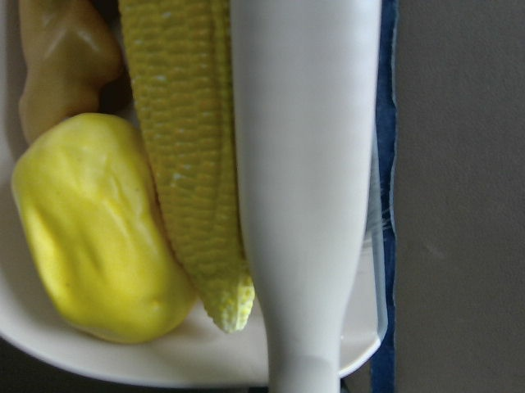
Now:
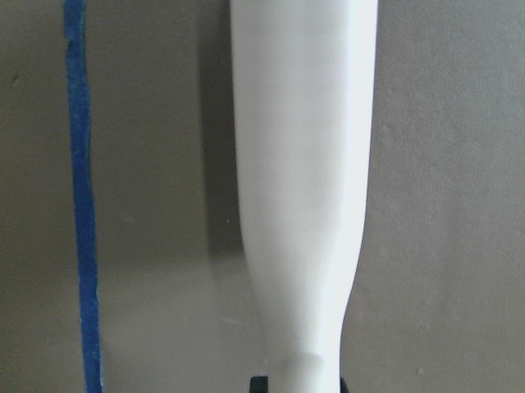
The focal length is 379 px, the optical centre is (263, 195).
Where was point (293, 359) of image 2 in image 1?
moved
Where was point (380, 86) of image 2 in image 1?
out of view
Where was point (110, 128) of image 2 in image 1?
[417, 152]
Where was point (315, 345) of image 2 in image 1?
moved
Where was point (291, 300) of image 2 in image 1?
moved
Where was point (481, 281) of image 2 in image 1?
out of view
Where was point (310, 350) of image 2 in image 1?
moved
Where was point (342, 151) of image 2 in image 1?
moved
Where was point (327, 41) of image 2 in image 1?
moved
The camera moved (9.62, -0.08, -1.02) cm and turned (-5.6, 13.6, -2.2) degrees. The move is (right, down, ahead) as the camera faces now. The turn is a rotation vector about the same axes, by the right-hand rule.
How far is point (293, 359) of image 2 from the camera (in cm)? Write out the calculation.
Same point in image 1: it moved, so can't triangulate
Depth ≈ 11.5 cm
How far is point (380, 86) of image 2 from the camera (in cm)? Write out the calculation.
Same point in image 1: out of view, so can't triangulate
Depth ≈ 16.5 cm
